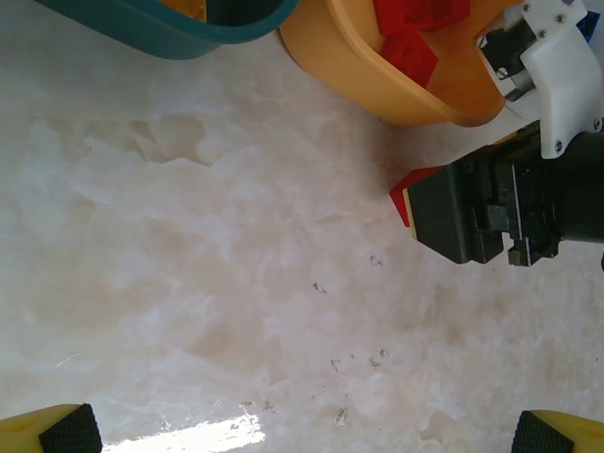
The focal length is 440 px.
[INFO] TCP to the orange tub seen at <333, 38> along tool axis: 18 centimeters
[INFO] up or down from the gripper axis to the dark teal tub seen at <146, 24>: Up
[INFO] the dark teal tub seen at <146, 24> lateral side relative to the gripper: Left
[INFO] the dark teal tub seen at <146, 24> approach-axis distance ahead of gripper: 14 centimeters
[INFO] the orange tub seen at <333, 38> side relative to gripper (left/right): Right
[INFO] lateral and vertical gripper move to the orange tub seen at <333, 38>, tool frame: Right: 1 centimeter, up: 8 centimeters
